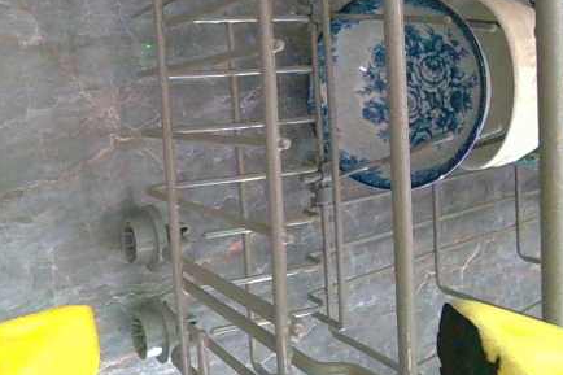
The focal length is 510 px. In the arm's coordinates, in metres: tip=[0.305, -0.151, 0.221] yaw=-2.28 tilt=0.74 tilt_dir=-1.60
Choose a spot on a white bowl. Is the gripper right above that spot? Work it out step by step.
White bowl: at (510, 81)
Going straight down, the gripper lands at: (38, 207)
Offset right in the picture: about 0.217 m
Offset up in the picture: about 0.062 m
Picture right, in the arm's axes = (cos(yaw), sin(yaw)) = (cos(-2.28), sin(-2.28)) = (-0.651, -0.759)
Picture up, in the arm's axes = (-sin(yaw), cos(yaw)) = (0.759, -0.651)
Move = offset right * picture right + offset up * picture up = 0.217 * (-0.651, -0.759) + 0.062 * (0.759, -0.651) = (-0.094, -0.205) m
Goal = tip + move = (0.305, -0.151) + (-0.094, -0.205) = (0.211, -0.356) m
Distance to move = sqrt((-0.094)^2 + (-0.205)^2) = 0.226 m
Lined up (within 0.02 m)? 0.226 >= 0.02, so no
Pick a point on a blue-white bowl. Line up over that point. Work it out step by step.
Blue-white bowl: at (439, 77)
Going straight down, the gripper lands at: (38, 207)
Offset right in the picture: about 0.204 m
Offset up in the picture: about 0.068 m
Picture right, in the arm's axes = (cos(yaw), sin(yaw)) = (cos(-2.28), sin(-2.28)) = (-0.651, -0.759)
Picture up, in the arm's axes = (-sin(yaw), cos(yaw)) = (0.759, -0.651)
Move = offset right * picture right + offset up * picture up = 0.204 * (-0.651, -0.759) + 0.068 * (0.759, -0.651) = (-0.081, -0.199) m
Goal = tip + move = (0.305, -0.151) + (-0.081, -0.199) = (0.224, -0.350) m
Distance to move = sqrt((-0.081)^2 + (-0.199)^2) = 0.215 m
Already lined up (within 0.02 m)? 0.215 >= 0.02, so no
